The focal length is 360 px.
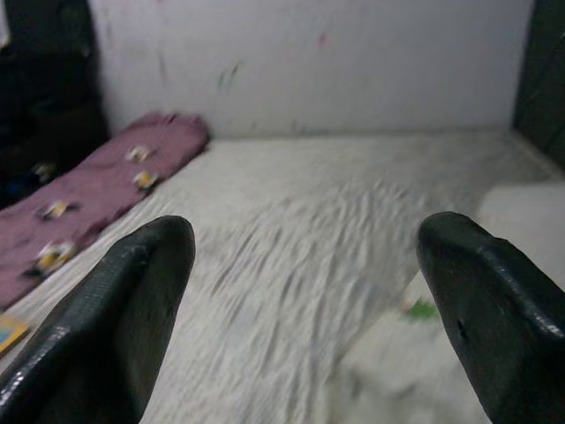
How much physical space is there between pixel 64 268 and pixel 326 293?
0.628 m

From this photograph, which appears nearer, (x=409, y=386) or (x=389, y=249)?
(x=409, y=386)

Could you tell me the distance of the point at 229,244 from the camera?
2.781ft

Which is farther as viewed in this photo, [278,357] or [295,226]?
[295,226]

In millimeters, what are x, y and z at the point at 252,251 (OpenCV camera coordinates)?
(-68, 89, 809)

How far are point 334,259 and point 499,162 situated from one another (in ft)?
2.244

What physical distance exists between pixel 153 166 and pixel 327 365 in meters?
1.065

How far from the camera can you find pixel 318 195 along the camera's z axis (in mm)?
1023

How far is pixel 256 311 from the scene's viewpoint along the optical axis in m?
0.635

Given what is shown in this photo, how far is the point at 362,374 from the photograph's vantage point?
417mm

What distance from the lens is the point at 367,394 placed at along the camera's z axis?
418 mm

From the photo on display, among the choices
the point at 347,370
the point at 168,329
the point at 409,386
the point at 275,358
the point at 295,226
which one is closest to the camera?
the point at 168,329

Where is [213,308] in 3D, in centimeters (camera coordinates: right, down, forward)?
(-12.7, 17.7, 65.6)

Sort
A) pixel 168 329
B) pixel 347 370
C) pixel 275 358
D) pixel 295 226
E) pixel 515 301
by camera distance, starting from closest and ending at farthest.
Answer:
pixel 515 301 < pixel 168 329 < pixel 347 370 < pixel 275 358 < pixel 295 226

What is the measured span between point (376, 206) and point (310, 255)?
26.6 cm

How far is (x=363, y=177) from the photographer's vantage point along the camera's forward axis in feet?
3.593

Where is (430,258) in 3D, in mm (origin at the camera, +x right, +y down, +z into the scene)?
(38, 12, 93)

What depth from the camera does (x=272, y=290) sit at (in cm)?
68.2

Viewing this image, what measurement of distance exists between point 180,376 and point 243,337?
109 millimetres

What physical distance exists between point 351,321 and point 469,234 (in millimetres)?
543

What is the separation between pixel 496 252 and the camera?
7.0cm

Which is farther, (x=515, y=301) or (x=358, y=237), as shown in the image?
(x=358, y=237)

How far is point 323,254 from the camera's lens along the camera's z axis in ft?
2.504
